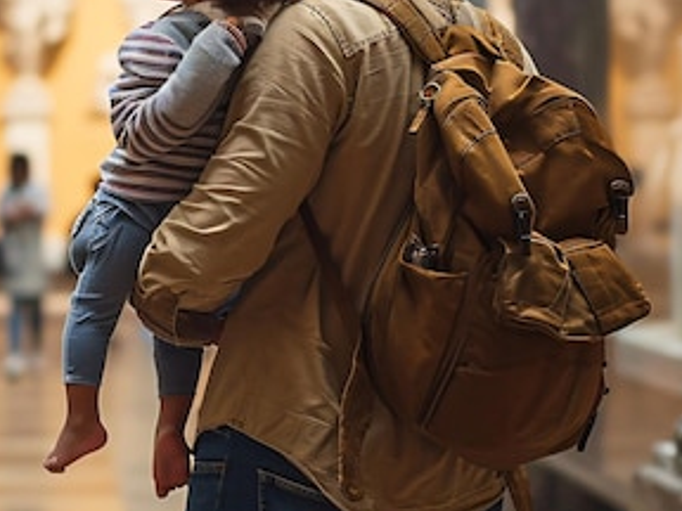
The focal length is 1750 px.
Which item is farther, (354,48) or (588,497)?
(588,497)

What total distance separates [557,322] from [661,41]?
5.79 meters

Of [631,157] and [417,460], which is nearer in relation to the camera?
[417,460]

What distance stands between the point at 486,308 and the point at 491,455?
186 mm

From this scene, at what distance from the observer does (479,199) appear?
206cm

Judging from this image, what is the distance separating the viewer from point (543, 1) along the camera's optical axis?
22.6 ft

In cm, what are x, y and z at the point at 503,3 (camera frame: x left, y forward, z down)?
(-77, 836, -120)

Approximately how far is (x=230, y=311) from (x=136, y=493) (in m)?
6.54

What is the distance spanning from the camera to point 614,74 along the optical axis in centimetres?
732

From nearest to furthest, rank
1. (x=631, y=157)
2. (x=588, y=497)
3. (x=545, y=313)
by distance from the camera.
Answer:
(x=545, y=313)
(x=588, y=497)
(x=631, y=157)

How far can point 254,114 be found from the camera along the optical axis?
212 centimetres

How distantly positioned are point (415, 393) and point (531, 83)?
413mm

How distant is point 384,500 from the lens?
216 cm

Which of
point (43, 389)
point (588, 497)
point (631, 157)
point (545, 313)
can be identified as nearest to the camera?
point (545, 313)

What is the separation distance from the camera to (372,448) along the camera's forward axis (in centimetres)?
215

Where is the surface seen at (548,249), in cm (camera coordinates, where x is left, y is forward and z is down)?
(-24, 206, -1)

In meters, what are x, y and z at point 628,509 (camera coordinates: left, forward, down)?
(-0.85, 5.32, 0.76)

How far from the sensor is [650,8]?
775 centimetres

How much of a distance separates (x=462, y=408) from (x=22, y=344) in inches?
499

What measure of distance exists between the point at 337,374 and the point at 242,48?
0.42 meters

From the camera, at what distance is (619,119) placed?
25.0 ft

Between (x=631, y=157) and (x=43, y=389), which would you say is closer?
(x=631, y=157)

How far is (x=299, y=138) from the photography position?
2117 millimetres
